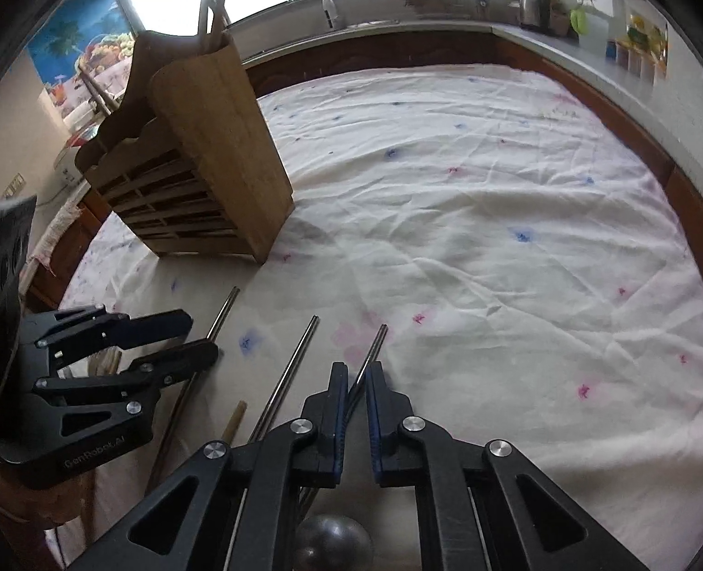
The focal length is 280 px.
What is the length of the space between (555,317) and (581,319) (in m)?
0.016

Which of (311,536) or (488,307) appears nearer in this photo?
(311,536)

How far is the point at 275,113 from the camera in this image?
34.8cm

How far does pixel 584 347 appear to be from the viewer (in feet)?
0.331

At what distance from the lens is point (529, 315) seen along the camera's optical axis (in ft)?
0.392

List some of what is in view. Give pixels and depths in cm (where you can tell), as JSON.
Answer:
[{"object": "metal spoon", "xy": [334, 548]}, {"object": "floral cloth", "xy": [488, 240], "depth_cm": 14.9}, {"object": "slatted wooden utensil holder", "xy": [203, 166], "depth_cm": 12.4}]

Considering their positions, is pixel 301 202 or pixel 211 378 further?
pixel 301 202

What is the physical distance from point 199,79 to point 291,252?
12.4cm

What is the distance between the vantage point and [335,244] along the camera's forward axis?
0.175 metres

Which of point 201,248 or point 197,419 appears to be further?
point 201,248

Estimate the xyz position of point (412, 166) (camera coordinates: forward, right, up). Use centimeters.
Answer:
(20.3, 4.7, 9.3)

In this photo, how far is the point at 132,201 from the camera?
0.158m

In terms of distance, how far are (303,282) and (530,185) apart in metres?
0.172

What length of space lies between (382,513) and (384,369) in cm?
6.7

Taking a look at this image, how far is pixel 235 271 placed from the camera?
185mm

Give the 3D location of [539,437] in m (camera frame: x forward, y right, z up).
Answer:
(0.088, 0.081, -0.064)

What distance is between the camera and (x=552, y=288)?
4.83 inches

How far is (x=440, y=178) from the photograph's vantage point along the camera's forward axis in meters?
0.188
